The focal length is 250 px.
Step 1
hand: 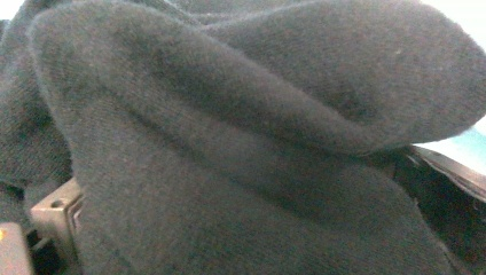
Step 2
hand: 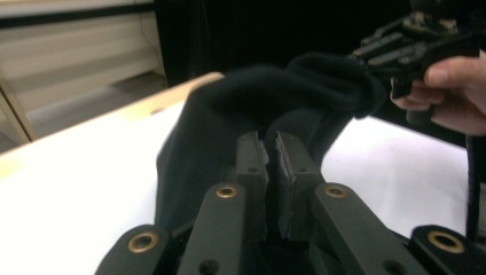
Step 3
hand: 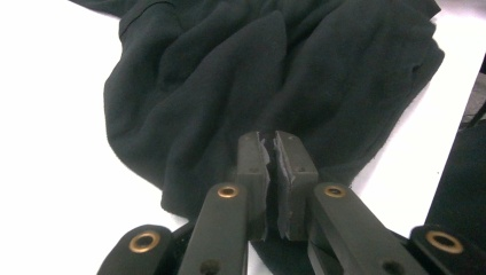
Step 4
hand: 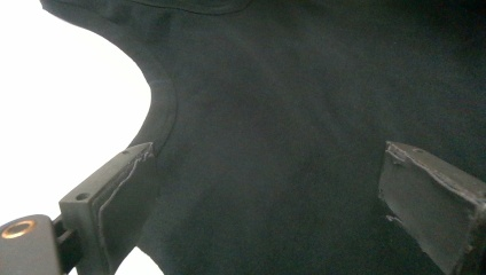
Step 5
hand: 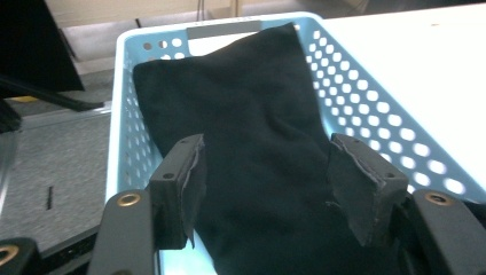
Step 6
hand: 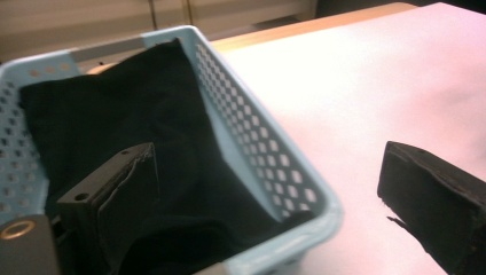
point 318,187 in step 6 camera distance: 13 centimetres
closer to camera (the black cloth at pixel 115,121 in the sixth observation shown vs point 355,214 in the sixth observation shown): point 355,214 in the sixth observation shown
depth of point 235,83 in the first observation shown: 6 centimetres
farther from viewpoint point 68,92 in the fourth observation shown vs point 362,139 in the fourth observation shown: point 68,92 in the fourth observation shown
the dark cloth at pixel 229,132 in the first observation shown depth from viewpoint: 7 centimetres
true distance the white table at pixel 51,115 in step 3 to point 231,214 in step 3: 17 centimetres
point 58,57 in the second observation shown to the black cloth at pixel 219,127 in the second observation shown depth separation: 114 centimetres
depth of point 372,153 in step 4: 14 centimetres
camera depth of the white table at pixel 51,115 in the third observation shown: 17 centimetres
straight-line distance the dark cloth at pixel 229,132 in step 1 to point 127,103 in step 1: 3 centimetres
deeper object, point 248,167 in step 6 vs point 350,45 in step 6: point 350,45 in step 6
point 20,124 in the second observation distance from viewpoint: 124 centimetres
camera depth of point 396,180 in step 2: 36 centimetres
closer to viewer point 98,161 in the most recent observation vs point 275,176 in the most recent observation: point 275,176 in the most recent observation
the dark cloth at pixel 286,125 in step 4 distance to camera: 16 centimetres
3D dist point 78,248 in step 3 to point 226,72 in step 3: 12 centimetres
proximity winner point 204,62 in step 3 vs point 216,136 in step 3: point 216,136 in step 3
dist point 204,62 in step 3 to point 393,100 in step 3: 13 centimetres
